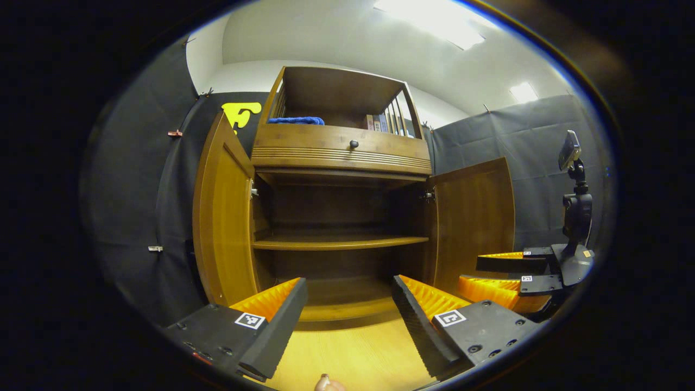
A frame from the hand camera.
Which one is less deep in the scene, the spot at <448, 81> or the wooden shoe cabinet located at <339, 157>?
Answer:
The nearer one is the wooden shoe cabinet located at <339, 157>.
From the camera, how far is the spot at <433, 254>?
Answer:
Its depth is about 46.4 centimetres.
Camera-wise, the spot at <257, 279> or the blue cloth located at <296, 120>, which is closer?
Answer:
It looks like the spot at <257, 279> is nearer.
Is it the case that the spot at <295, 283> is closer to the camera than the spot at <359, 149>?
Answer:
yes
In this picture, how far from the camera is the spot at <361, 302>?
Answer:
Its depth is about 52.9 centimetres.
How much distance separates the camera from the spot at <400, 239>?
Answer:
Estimated at 49.7 centimetres.
